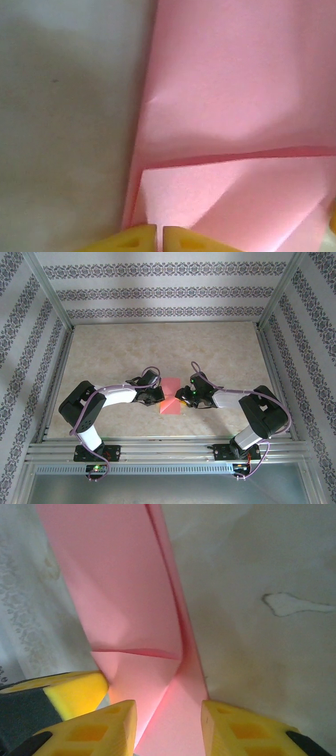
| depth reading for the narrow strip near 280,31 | 3.9 in |
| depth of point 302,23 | 4.1 in |
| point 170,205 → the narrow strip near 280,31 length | 2.3 in |
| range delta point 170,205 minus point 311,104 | -0.8 in |
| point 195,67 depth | 3.5 in |
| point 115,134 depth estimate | 3.3 in |
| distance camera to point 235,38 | 3.6 in |
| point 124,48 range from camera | 3.1 in |
